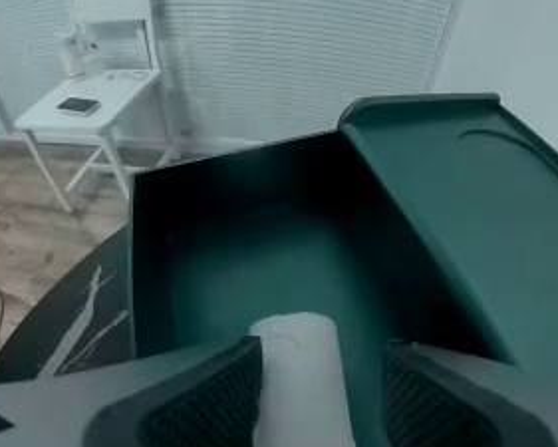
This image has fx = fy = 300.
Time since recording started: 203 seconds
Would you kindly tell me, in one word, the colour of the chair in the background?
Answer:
White
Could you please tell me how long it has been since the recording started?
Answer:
203 seconds
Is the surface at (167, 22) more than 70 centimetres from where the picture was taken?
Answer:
Yep.
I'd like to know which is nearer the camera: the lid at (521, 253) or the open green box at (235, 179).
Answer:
lid
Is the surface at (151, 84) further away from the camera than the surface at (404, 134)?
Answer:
Yep.
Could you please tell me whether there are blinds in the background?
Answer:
Yes, there are blinds in the background.
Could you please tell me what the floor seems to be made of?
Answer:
The floor seems to be made of wood or a wood-look material.
